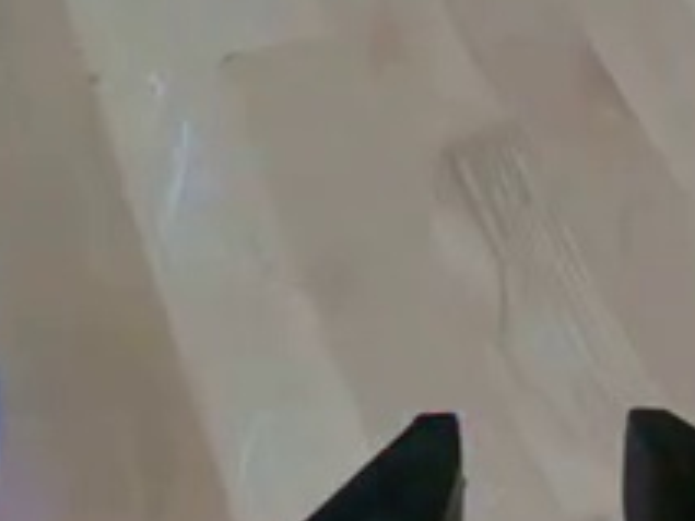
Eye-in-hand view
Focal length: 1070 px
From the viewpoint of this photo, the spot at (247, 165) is 390 mm away.
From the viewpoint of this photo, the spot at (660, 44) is 416 mm away.
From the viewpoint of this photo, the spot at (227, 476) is 331 mm away.
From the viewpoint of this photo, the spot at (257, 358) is 351 mm away.
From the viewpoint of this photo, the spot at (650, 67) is 411 mm away.
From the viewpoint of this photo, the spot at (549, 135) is 395 mm away.
